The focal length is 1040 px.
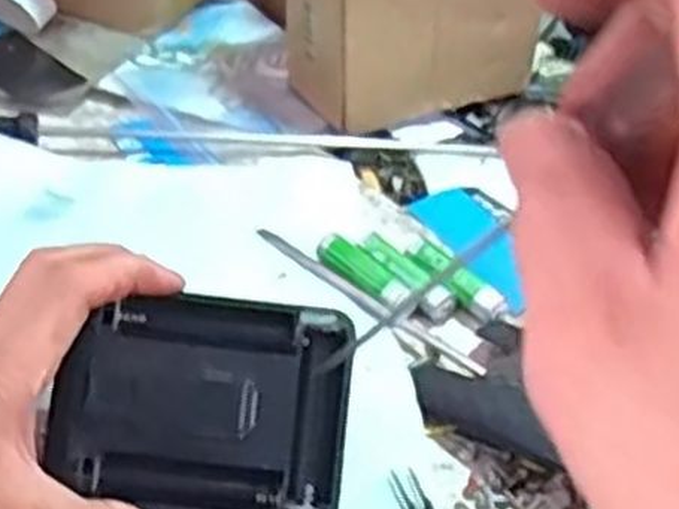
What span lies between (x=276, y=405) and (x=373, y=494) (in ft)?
0.23

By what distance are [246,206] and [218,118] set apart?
106 mm

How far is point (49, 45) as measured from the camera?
2.502 feet

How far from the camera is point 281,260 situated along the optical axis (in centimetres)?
57.6

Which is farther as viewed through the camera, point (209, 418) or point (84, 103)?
point (84, 103)

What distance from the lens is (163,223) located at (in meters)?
0.59

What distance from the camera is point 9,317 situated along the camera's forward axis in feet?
1.24

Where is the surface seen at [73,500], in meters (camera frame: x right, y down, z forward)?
(-0.097, 0.090, 0.372)

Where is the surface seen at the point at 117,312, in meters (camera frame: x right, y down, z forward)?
(-0.088, 0.023, 0.404)

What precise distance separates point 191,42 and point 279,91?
8.0 cm

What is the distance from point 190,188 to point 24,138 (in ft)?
0.35

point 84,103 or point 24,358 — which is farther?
point 84,103

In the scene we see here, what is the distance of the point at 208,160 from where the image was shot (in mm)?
659

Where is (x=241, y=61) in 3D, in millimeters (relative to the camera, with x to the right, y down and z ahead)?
(-73, -140, 764)

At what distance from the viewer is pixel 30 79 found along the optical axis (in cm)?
73.5

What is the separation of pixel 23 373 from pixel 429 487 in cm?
18.5

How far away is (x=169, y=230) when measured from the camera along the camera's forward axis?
1.910ft

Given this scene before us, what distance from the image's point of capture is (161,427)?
0.39 m

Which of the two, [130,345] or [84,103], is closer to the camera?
[130,345]

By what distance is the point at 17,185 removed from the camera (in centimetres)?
58.2

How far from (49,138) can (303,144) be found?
16.1cm
